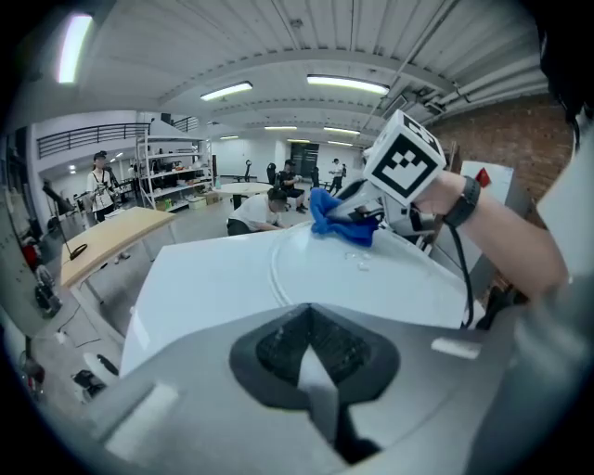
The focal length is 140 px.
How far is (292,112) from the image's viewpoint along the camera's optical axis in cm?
344.3

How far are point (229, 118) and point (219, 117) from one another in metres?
0.404

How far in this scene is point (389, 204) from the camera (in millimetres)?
161

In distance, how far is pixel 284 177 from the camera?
3097 millimetres

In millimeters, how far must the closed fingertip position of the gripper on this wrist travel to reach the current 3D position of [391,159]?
149

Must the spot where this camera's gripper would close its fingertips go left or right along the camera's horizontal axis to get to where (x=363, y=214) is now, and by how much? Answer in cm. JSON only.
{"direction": "right", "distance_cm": 8.4}

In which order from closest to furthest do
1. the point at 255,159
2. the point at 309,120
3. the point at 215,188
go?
the point at 215,188, the point at 309,120, the point at 255,159

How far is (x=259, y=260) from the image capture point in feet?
0.535

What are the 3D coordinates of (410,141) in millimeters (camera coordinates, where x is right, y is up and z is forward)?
(97, 84, 92)

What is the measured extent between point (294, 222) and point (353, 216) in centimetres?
268.1

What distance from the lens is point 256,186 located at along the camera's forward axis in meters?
2.173

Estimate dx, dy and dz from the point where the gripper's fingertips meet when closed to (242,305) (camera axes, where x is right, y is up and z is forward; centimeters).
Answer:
(-6.7, -1.7, 1.4)

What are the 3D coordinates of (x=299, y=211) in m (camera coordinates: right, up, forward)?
(-0.072, 0.606, 3.485)

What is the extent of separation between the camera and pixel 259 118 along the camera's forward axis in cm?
386.5

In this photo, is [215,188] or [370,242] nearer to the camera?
[370,242]

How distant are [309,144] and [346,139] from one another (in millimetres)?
1336

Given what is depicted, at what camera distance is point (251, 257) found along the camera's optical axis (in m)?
0.168

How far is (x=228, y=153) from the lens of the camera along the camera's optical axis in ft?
15.932

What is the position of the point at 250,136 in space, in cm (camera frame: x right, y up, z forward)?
(-199.2, 376.4, 450.2)

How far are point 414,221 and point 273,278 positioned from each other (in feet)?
0.675

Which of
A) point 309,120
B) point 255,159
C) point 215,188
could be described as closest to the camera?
point 215,188

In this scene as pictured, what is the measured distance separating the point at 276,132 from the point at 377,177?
5.708m

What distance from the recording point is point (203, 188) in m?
3.660

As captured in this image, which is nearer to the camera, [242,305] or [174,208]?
[242,305]

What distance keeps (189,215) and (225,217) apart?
2.967 ft

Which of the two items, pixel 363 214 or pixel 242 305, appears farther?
pixel 363 214
